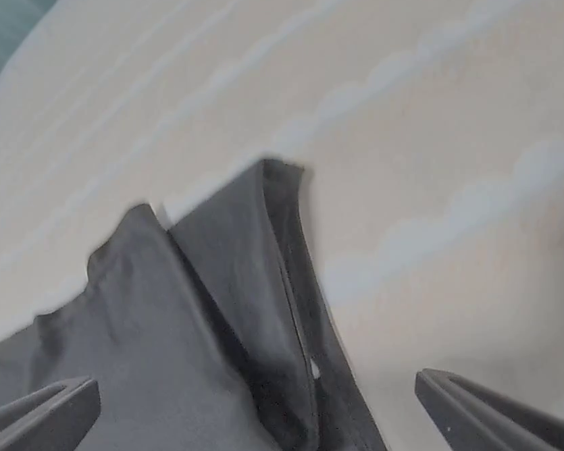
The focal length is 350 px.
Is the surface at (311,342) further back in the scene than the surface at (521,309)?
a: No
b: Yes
b

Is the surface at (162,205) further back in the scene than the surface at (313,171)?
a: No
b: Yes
b

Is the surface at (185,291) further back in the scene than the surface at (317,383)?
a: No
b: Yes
b

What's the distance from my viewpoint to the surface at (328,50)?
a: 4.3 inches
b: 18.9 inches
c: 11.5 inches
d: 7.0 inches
d

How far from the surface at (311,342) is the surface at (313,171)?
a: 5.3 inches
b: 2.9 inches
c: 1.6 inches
b

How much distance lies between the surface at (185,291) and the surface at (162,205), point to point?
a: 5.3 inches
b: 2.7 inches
b

